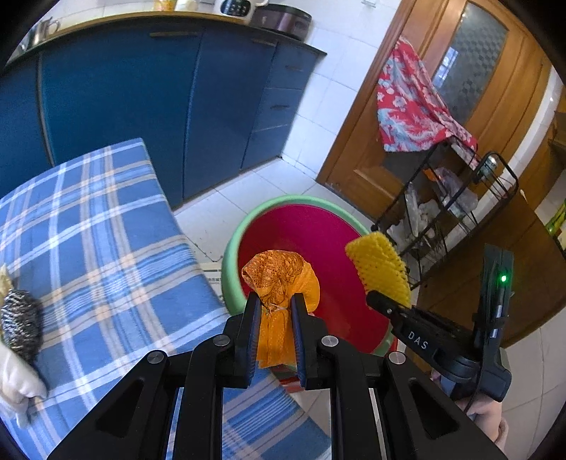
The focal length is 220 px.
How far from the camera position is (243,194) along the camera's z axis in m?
1.091

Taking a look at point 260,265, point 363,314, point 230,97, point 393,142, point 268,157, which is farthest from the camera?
point 268,157

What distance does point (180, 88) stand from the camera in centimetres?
49.7

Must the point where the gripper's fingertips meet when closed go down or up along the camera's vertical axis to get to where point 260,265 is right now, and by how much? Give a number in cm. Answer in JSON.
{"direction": "up", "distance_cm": 2.1}

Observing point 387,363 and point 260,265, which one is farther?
point 260,265

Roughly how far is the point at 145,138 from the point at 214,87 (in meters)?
0.297

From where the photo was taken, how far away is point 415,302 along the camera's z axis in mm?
973

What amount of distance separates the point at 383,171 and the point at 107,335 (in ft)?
4.242

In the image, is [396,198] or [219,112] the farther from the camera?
[396,198]

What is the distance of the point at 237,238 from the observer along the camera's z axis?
0.240 metres

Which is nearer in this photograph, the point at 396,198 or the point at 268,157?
the point at 396,198

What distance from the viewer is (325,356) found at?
70mm

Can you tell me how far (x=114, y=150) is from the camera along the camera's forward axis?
0.827 ft

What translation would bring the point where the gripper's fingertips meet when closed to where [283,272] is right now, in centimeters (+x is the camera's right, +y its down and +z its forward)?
(0.3, -1.7, -0.8)

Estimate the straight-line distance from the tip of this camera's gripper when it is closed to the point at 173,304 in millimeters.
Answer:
91

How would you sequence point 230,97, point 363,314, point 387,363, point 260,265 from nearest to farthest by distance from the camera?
point 387,363 < point 260,265 < point 363,314 < point 230,97

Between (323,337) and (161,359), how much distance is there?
6.1 centimetres

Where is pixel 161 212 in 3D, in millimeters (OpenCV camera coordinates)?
(-126, -32, 211)

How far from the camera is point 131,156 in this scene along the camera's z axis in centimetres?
25.3

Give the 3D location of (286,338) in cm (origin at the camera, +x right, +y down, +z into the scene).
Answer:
(0.4, 5.1, 10.7)

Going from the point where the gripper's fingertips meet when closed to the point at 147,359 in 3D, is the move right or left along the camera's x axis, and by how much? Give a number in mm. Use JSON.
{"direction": "left", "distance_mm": 46}

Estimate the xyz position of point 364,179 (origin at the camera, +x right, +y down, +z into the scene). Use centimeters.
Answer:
(50.7, -36.4, 118.2)

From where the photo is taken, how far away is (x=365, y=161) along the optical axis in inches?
43.87

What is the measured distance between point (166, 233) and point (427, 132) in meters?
1.012

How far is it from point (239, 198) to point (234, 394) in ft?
3.299

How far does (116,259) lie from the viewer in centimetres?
16.2

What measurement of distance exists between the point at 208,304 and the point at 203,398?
0.129m
